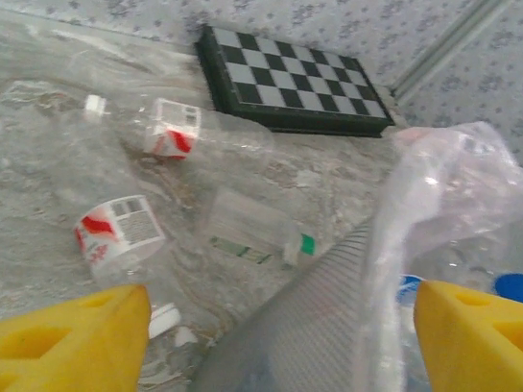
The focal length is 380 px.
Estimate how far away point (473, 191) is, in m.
0.21
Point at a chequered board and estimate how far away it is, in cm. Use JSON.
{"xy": [258, 75], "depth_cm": 59.0}
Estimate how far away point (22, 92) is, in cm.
41.8
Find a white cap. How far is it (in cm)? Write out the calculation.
Position in the image: (165, 317)
Opposite edges: (155, 309), (166, 329)
Apparent size = √((166 − 155)² + (329 − 309)²) = 23 px
Actual size ≈ 2.0 cm
Distance = focal length × actual size ÷ apparent size = 380 × 2.0 ÷ 23 = 33.0 cm
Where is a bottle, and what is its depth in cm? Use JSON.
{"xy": [122, 240], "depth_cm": 31.9}
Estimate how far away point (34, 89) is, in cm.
42.7
